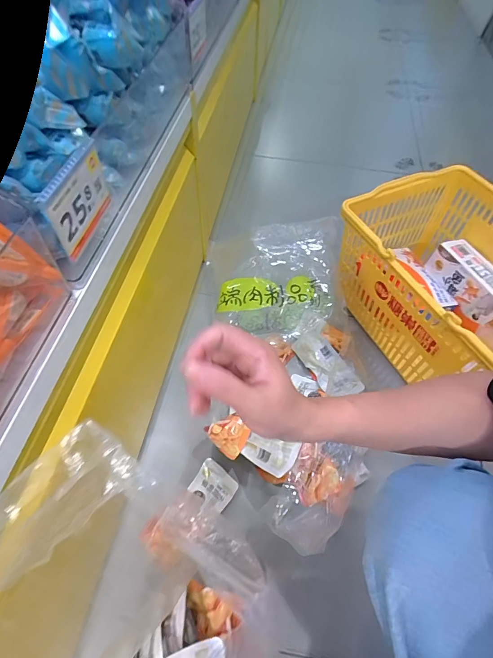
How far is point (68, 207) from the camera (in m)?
0.314
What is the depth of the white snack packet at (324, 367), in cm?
70.1
